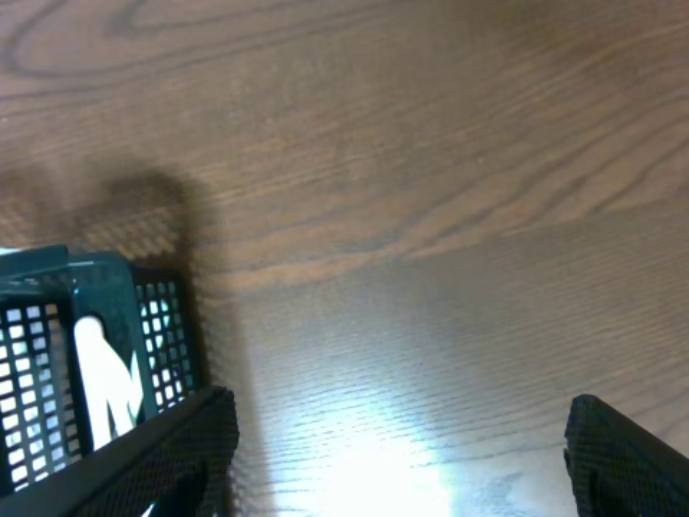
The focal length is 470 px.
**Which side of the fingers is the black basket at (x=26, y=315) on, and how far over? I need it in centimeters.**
left 28.5cm

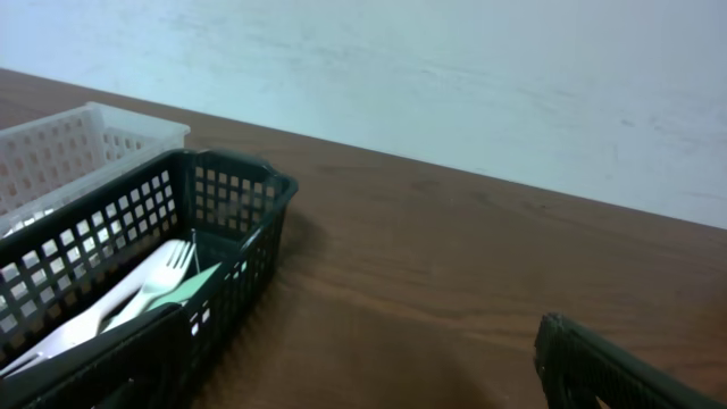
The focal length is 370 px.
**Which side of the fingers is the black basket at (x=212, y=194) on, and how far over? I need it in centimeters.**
left 14.4cm

